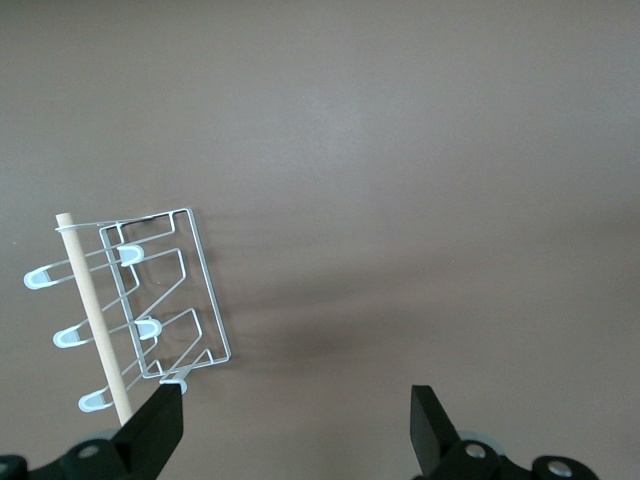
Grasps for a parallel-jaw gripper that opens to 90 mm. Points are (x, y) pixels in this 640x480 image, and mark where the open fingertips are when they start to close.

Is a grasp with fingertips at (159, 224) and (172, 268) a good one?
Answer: No

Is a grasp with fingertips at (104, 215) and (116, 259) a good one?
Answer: No

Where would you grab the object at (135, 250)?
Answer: [[132, 234], [143, 268]]

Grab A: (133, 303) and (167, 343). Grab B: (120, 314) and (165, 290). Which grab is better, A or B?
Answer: A

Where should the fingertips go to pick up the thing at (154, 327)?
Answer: [[141, 305], [165, 336]]

